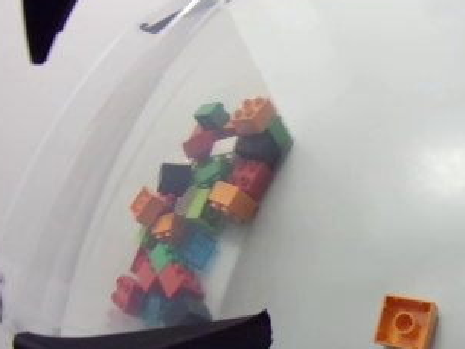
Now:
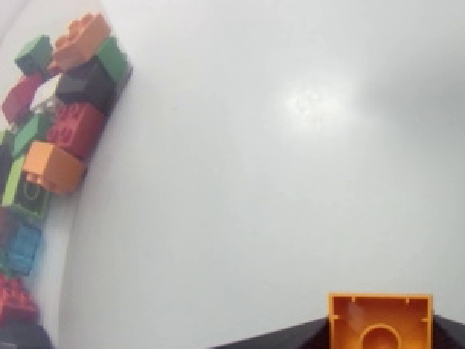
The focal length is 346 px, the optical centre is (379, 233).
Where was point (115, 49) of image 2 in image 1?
[280, 125]
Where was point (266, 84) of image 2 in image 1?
[391, 167]
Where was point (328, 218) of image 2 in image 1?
[423, 259]
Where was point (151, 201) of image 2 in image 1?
[307, 235]
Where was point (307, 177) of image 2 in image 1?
[412, 232]
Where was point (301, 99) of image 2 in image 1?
[413, 180]
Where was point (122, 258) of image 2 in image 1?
[281, 268]
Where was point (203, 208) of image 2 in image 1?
[343, 244]
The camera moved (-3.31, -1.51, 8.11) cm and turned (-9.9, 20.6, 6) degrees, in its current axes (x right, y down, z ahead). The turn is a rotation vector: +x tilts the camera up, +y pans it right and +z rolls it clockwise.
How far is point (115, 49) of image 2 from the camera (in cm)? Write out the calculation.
In image 1: (280, 125)
Lens distortion: too large to triangulate
Estimated depth ≈ 15.2 cm
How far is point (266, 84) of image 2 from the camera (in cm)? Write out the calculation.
In image 1: (391, 167)
Lens distortion: too large to triangulate
Estimated depth ≈ 16.8 cm
